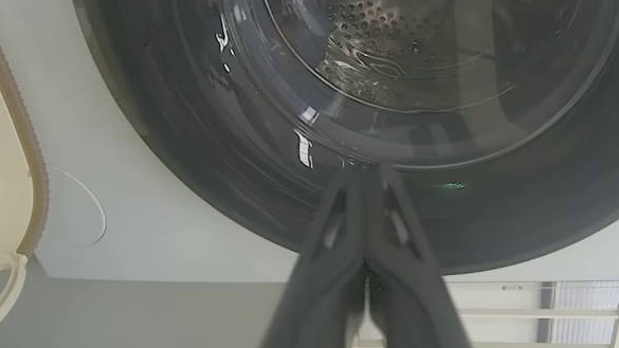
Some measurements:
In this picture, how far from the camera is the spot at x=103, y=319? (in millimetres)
784 mm, roughly.
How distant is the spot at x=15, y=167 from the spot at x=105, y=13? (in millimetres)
Estimated: 168 mm.
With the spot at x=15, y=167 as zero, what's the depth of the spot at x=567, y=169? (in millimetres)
Roughly -72 mm.
